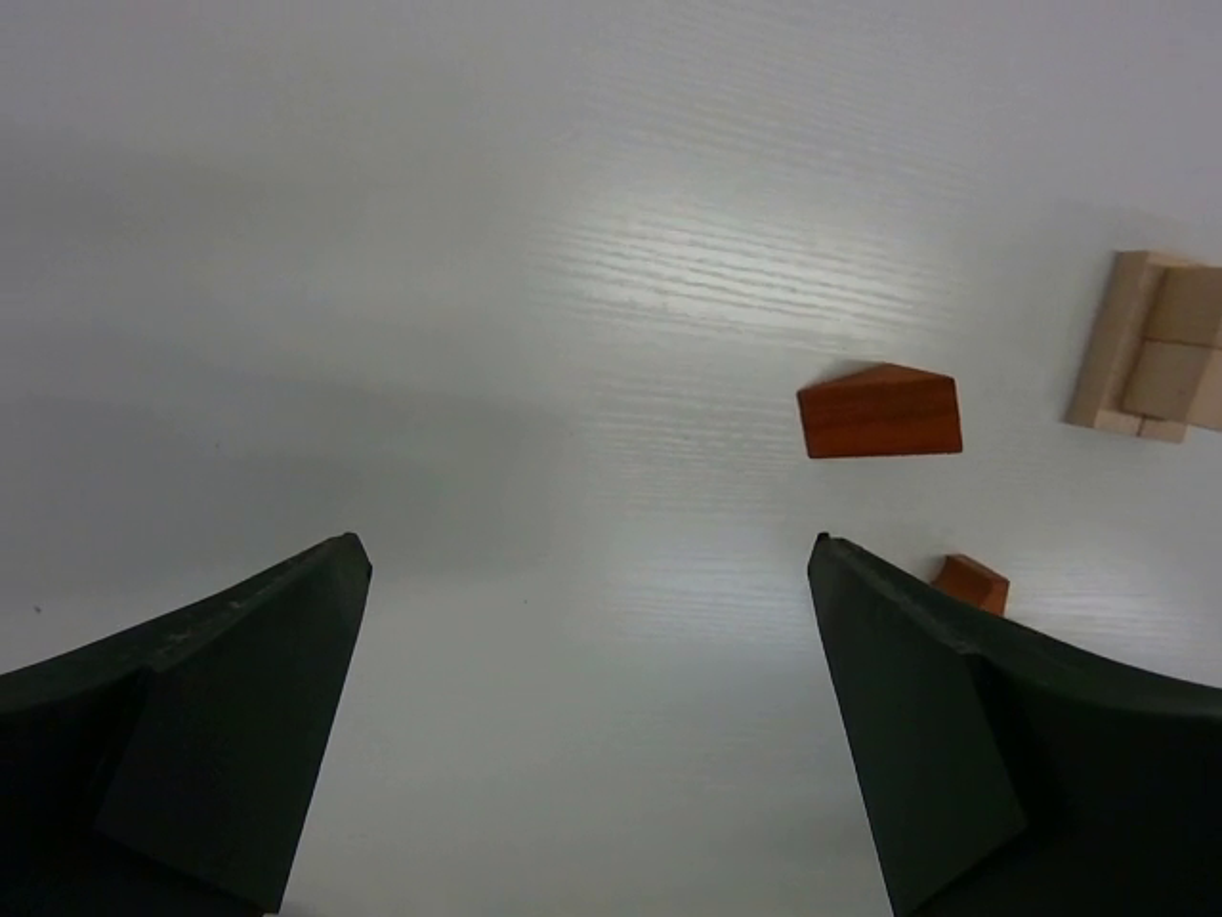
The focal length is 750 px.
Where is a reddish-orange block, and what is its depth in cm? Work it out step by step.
Location: (888, 409)
Edge pixels: (801, 414), (957, 407)
Apparent span = sqrt((957 - 801)^2 + (414 - 407)^2) = 156 px
Actual span ≈ 5.8 cm
Depth = focal length * actual span / apparent span = 750 * 5.8 / 156 = 27.9 cm
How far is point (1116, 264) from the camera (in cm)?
31.3
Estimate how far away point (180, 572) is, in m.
0.265
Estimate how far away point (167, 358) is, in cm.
24.7
